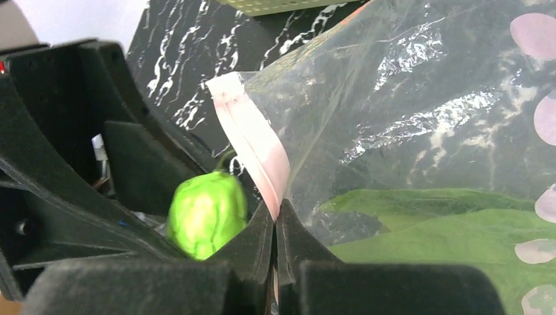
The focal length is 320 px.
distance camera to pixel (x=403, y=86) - 11 inches
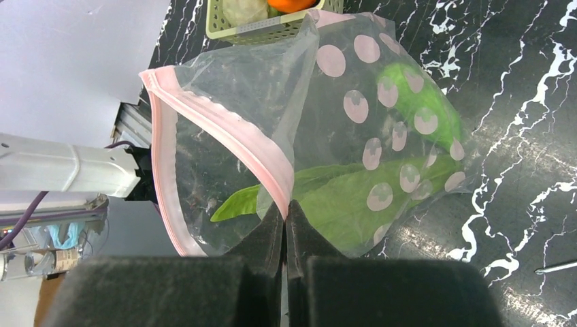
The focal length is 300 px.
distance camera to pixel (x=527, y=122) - 13 inches
